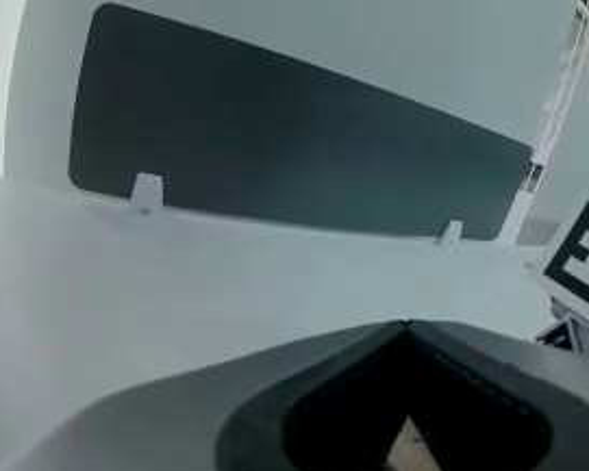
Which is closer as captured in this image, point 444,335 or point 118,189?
point 444,335

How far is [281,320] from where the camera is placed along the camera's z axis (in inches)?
14.05

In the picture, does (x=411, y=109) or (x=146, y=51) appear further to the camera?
(x=411, y=109)

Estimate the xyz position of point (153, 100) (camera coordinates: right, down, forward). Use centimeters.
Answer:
(-18.6, -15.9, 40.5)

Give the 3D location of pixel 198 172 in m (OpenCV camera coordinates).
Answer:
(-0.133, -0.082, 0.464)

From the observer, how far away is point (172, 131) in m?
0.429

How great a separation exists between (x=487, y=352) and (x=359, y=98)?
0.436m

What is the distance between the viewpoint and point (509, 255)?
642 mm

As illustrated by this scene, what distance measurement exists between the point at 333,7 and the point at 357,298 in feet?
1.709

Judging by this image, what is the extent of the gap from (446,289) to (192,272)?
13.90 inches

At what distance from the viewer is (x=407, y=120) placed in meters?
0.475

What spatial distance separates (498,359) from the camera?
7.4 cm

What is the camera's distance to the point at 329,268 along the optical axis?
1.530 ft

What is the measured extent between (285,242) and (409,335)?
404 mm

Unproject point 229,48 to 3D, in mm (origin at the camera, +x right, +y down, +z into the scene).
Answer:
(-94, -227, 386)

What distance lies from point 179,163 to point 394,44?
48.2 cm

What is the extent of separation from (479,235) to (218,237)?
0.525 m

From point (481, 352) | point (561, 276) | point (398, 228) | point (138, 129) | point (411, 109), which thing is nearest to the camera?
point (481, 352)

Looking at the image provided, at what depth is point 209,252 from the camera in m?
0.432

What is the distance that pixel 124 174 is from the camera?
446mm

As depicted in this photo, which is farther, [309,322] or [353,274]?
[353,274]

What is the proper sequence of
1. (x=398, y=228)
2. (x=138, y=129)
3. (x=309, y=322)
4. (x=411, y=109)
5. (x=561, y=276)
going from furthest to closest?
1. (x=398, y=228)
2. (x=411, y=109)
3. (x=138, y=129)
4. (x=309, y=322)
5. (x=561, y=276)

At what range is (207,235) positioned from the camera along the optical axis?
46.3cm
